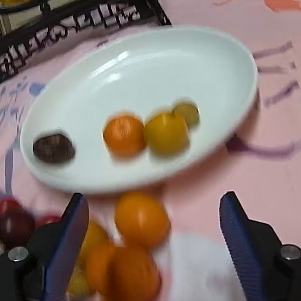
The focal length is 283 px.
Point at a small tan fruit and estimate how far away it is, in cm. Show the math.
Pixel: (187, 112)
Edge pixels: (178, 103), (198, 123)
Span in pixels = sqrt((198 - 178)**2 + (123 - 103)**2) = 28 px
True span ~ 2.5 cm
Depth = focal length * true span / span in pixels = 283 * 2.5 / 28 = 25.3 cm
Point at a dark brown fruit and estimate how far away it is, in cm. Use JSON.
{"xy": [53, 147], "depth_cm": 25.7}
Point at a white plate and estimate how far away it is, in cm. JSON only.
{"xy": [160, 66], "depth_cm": 35.0}
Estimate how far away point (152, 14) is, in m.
0.493
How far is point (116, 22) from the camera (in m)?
0.495
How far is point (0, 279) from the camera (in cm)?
6.1
